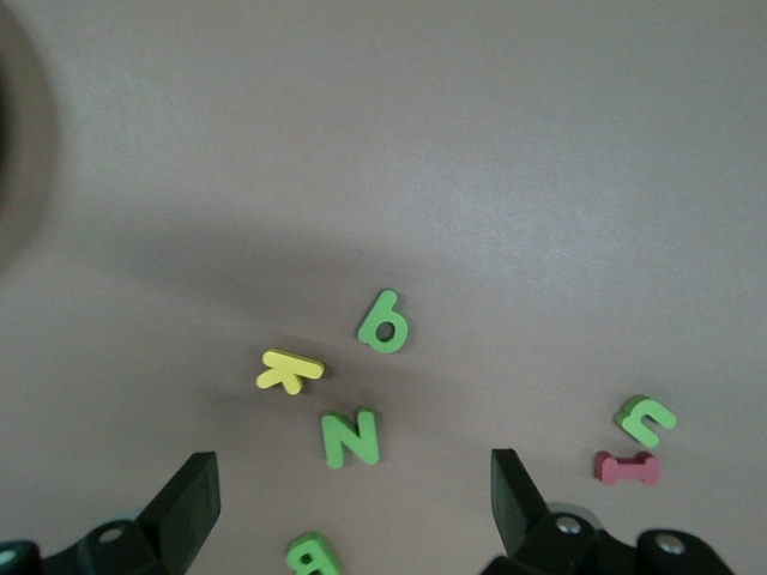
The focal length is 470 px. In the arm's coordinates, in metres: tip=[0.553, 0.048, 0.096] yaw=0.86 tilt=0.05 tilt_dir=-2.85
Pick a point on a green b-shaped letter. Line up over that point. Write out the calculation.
Green b-shaped letter: pixel (309, 556)
Spot straight below the gripper: (373, 379)
Gap right in the picture: about -0.039 m
Gap up in the picture: about -0.108 m
Picture right, in the arm's axes = (cos(yaw), sin(yaw)) = (cos(0.86), sin(0.86)) = (0.652, 0.758)
Picture up, in the arm's axes = (-sin(yaw), cos(yaw)) = (-0.758, 0.652)
Move = gap right * picture right + gap up * picture up = -0.039 * (0.652, 0.758) + (-0.108) * (-0.758, 0.652) = (0.056, -0.100) m
Goal = tip + move = (0.553, 0.048) + (0.056, -0.100) = (0.609, -0.052) m
Distance to move = sqrt(0.056^2 + (-0.100)^2) = 0.115 m
Already lined up (within 0.02 m)? 0.115 >= 0.02, so no
